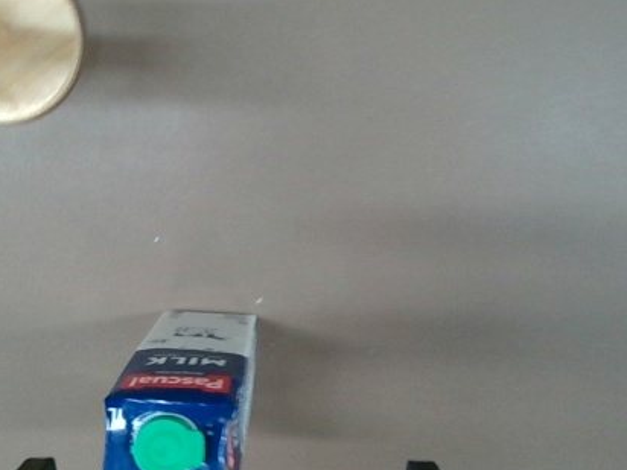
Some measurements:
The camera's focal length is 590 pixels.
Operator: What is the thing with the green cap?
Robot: It is a carton of Pascual milk.
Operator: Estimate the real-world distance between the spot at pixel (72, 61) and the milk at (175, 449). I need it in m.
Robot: 0.307
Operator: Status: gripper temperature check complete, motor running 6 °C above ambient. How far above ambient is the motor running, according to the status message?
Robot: 6 °C above ambient
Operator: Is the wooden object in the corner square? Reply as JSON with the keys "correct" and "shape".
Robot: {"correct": false, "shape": "round"}
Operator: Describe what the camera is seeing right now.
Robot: A carton of Pascual milk stands near the bottom left on a plain grey-brown surface. Part of a round, light wooden object shows in the top left corner, and the dark tips of the gripper are just visible along the bottom edge. The rest of the surface is mostly empty, apart from a couple of tiny white specks.
